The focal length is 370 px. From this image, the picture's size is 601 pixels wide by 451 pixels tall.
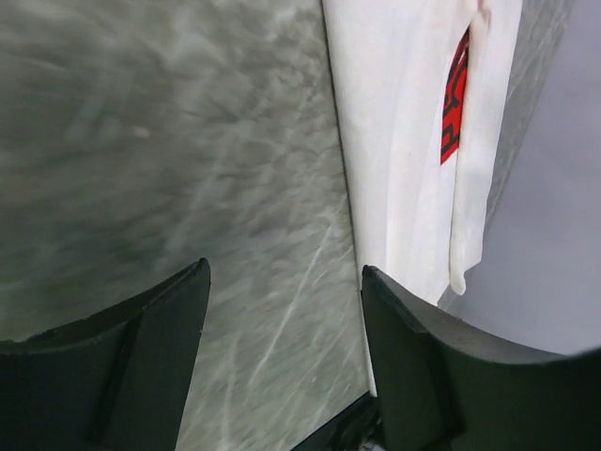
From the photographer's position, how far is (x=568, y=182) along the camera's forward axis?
54.4cm

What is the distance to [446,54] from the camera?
254 mm

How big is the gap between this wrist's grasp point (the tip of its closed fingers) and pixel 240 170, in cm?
5.3

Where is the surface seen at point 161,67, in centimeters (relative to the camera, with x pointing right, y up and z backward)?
(-4.8, 5.6, -12.7)

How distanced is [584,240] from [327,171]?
52.0cm

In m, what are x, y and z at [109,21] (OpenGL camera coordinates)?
(-0.058, 0.063, -0.111)

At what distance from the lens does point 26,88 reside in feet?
0.336

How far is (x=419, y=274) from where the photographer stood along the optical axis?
15.78 inches

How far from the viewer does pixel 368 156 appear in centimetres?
23.2

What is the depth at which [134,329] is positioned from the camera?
3.32 inches

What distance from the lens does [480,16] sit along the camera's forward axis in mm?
274

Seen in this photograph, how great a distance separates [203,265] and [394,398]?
85 mm

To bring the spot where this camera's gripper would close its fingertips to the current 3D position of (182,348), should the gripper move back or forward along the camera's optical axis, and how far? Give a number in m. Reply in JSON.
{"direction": "back", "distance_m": 0.032}

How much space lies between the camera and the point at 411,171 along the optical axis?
28.6 centimetres

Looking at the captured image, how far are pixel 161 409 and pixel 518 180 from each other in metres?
0.636

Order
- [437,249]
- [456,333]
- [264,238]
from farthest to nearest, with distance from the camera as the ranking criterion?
[437,249], [264,238], [456,333]

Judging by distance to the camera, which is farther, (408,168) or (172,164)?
(408,168)

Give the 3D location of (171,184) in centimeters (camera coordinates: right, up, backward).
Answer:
(-5.1, 1.7, -14.6)

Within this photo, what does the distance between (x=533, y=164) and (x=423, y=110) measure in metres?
0.411

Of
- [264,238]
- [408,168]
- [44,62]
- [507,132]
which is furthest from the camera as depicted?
[507,132]

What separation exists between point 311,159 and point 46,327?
0.468 ft

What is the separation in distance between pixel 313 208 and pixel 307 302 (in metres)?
0.071

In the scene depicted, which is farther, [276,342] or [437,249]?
[437,249]

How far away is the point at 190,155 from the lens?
147mm

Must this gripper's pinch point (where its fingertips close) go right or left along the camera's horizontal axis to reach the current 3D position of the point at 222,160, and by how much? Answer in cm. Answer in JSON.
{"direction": "left", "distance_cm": 2.8}

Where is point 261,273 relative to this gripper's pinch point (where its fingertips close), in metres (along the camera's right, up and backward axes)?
(-0.015, -0.008, -0.057)

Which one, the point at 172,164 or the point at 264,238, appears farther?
the point at 264,238
